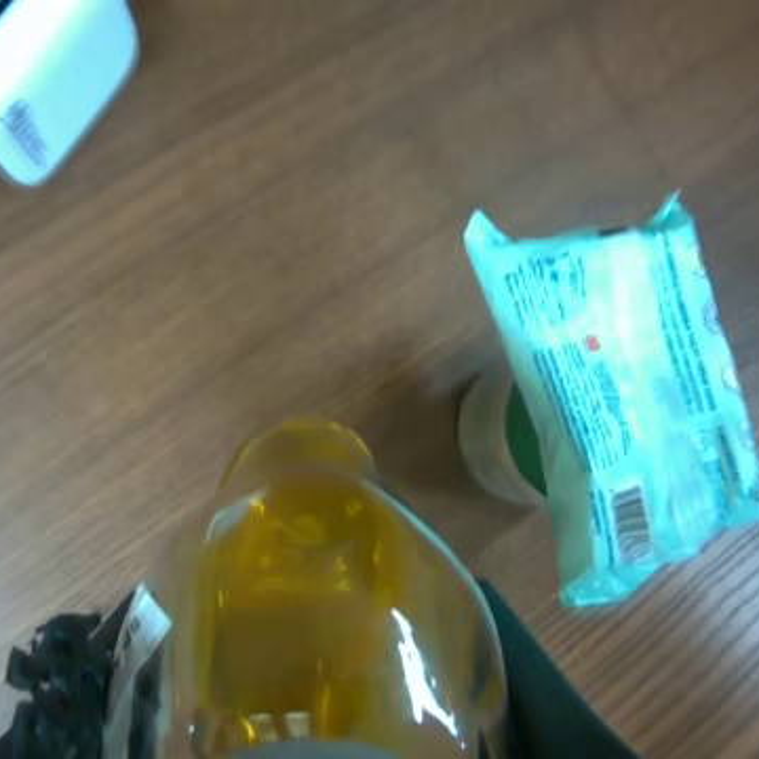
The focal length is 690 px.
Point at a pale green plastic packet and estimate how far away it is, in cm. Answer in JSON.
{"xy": [599, 296], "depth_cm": 21.4}
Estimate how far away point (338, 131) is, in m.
0.330
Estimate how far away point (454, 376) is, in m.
0.321
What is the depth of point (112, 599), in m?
0.293
